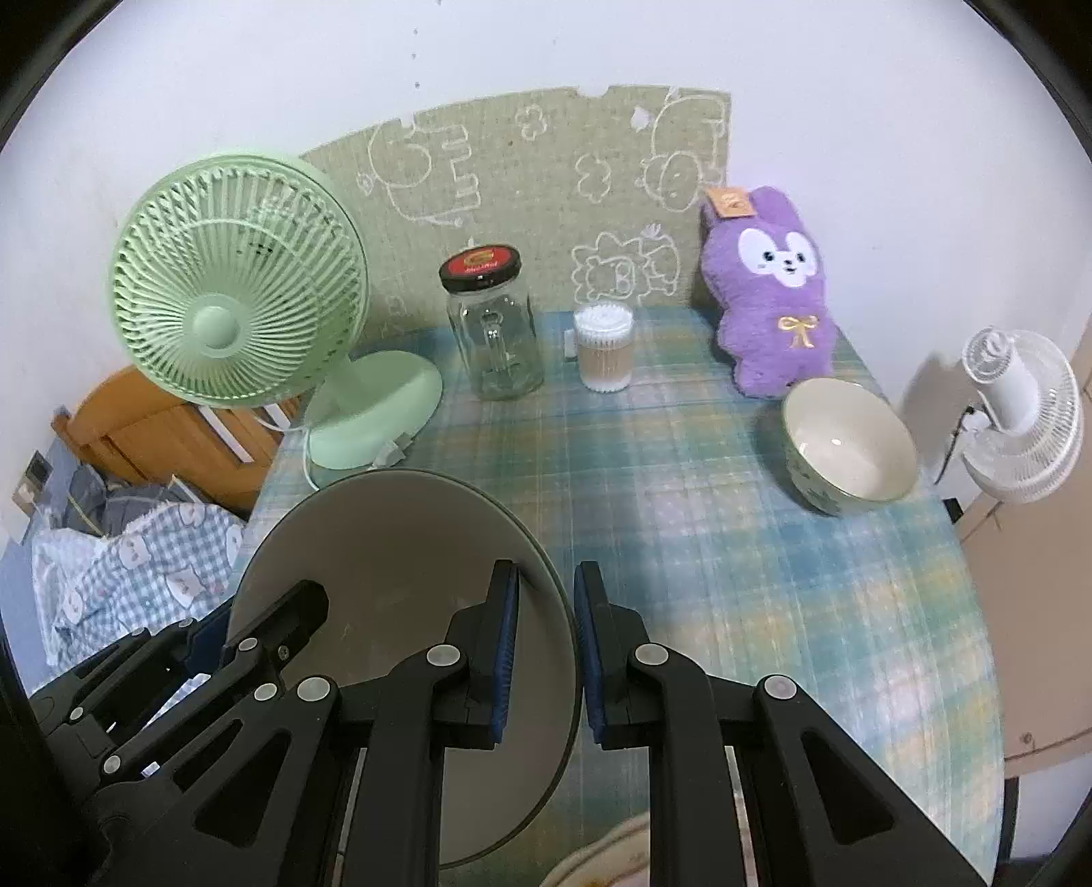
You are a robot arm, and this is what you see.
**Question:** When pixel columns are numbered from the right, which object has the smaller column index, the jar or the purple plush?
A. the purple plush B. the jar
**Answer:** A. the purple plush

**Question:** If you covered the half of the photo that doesn't show the purple plush, which half would stay visible, right or left?
A. left B. right
**Answer:** B. right

**Question:** In normalised coordinates running from -1 at the left edge to +1 at the right edge, is the beige bowl at [851, 454]'s horizontal coordinate negative or positive?
A. positive B. negative
**Answer:** A. positive

